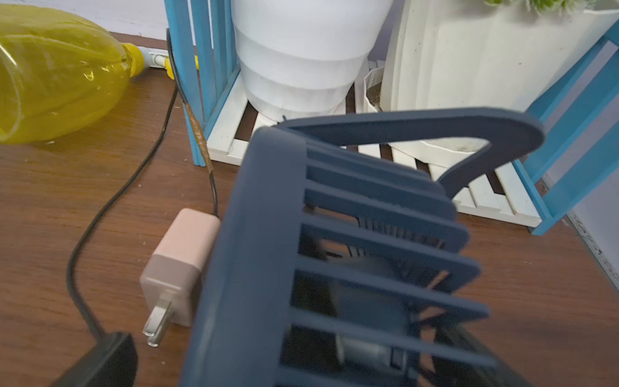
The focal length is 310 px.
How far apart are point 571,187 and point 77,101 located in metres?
0.371

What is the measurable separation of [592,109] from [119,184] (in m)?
0.346

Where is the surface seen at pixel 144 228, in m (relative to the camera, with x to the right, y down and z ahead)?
(-0.112, 0.022, 0.197)

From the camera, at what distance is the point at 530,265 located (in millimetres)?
258

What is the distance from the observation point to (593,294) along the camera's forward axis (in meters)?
0.253

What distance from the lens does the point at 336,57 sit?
224 mm

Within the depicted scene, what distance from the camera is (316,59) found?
220mm

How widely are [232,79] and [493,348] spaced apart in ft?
0.892

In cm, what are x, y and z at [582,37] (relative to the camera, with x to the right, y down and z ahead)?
(16.2, -8.8, 20.2)

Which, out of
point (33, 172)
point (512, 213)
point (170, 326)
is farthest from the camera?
point (512, 213)

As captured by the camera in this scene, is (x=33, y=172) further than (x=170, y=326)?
Yes

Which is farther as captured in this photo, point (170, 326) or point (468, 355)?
point (170, 326)

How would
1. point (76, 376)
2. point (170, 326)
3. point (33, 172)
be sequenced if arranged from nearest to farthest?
1. point (76, 376)
2. point (170, 326)
3. point (33, 172)

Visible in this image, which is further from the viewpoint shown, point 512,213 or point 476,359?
point 512,213

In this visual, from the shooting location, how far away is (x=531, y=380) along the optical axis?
0.669ft

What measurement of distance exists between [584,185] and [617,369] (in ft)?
0.359

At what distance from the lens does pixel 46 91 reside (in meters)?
0.180

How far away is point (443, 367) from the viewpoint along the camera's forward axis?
0.098 meters

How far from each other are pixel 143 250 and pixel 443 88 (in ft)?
0.757

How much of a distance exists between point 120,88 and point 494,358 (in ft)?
0.933

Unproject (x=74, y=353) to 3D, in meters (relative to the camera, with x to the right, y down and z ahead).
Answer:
(-0.120, 0.076, 0.148)

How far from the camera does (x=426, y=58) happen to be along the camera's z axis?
0.733 feet

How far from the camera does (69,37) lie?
0.192 metres
